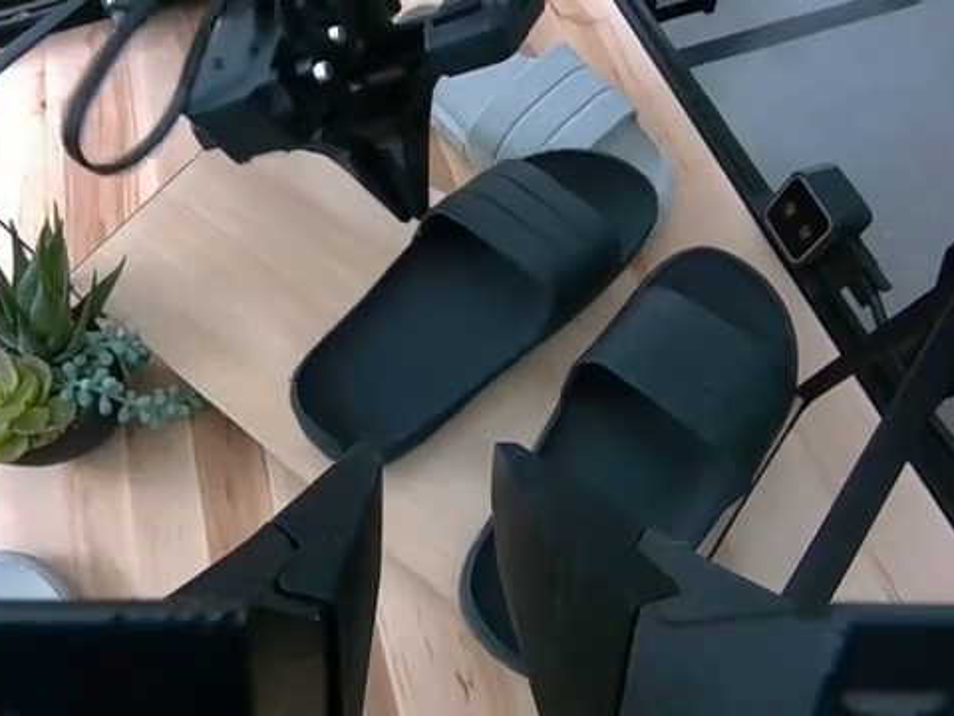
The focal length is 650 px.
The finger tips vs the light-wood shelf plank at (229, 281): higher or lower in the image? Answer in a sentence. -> The finger tips are lower in the image.
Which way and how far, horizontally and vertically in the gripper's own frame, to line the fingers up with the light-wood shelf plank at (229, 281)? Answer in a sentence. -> Go 0.113 m to the left and 0.035 m down.
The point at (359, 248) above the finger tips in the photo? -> Yes.
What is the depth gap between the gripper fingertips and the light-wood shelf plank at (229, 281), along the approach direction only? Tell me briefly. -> About 0.305 m, forward only.
